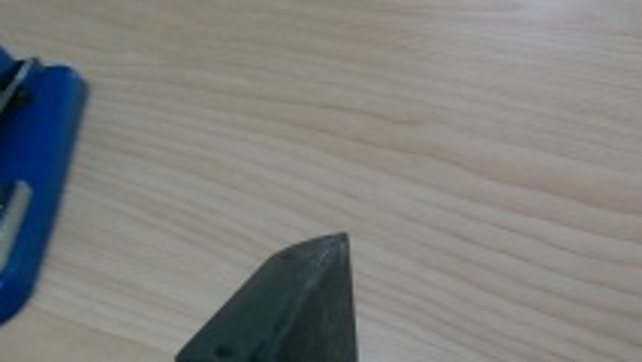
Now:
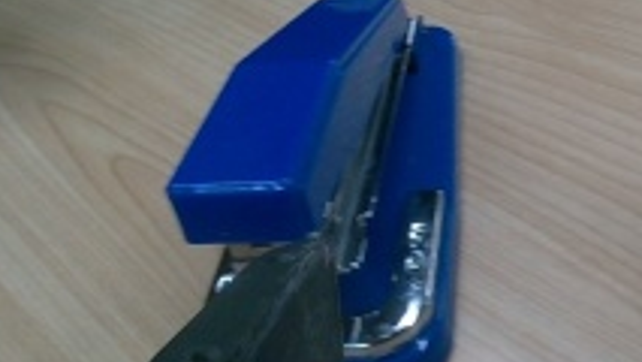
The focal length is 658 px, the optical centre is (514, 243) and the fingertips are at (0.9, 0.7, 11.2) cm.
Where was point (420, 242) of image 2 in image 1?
out of view
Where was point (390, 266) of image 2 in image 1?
out of view
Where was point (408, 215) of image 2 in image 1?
out of view
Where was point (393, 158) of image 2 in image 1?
out of view
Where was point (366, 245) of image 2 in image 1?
out of view
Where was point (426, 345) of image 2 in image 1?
out of view
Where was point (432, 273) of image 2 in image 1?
[4, 237]
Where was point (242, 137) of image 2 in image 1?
out of view
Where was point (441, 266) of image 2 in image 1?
[21, 235]
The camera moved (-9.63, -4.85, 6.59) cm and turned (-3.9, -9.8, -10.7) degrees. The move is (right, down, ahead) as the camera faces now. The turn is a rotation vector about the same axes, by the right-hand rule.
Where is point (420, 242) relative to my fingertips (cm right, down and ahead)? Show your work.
In image 1: out of view, so can't triangulate
Depth by eye ≈ 16.0 cm
Right of the camera = (x - centre x) × depth / focal length = (420 - 514) × 16.0 / 658 = -2.3 cm
Down from the camera = (y - centre y) × depth / focal length = (242 - 243) × 16.0 / 658 = 0.0 cm
From the fingertips = (right, down, depth) - fingertips = (-2.3, 0.0, 16.0) - (0.9, 0.7, 11.2) = (-3.2, -0.7, 4.8) cm
Between the fingers? no
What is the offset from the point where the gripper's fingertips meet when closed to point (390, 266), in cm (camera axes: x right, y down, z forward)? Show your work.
In image 1: out of view, so can't triangulate
Depth by eye ≈ 15.5 cm
Right of the camera = (x - centre x) × depth / focal length = (390 - 514) × 15.5 / 658 = -2.9 cm
Down from the camera = (y - centre y) × depth / focal length = (266 - 243) × 15.5 / 658 = 0.5 cm
From the fingertips = (right, down, depth) - fingertips = (-2.9, 0.5, 15.5) - (0.9, 0.7, 11.2) = (-3.8, -0.2, 4.3) cm
Between the fingers? no
